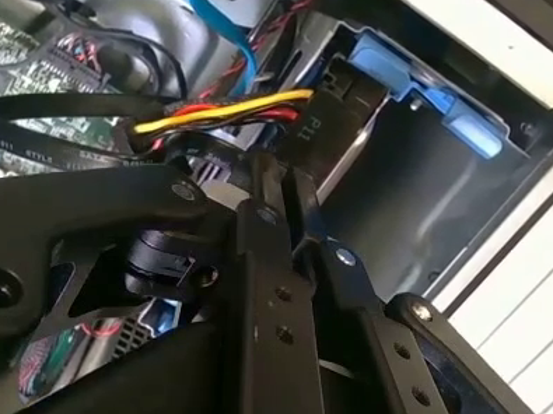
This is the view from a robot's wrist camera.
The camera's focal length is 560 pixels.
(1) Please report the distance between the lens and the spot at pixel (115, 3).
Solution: About 27.3 centimetres from the camera.
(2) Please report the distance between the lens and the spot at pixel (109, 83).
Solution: About 28.0 centimetres from the camera.
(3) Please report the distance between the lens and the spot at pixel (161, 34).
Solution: About 28.2 centimetres from the camera.
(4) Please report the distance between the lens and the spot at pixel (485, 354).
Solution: About 38.5 centimetres from the camera.
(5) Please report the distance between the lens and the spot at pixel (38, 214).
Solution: About 8.3 centimetres from the camera.
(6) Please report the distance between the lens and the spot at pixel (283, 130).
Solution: About 16.2 centimetres from the camera.
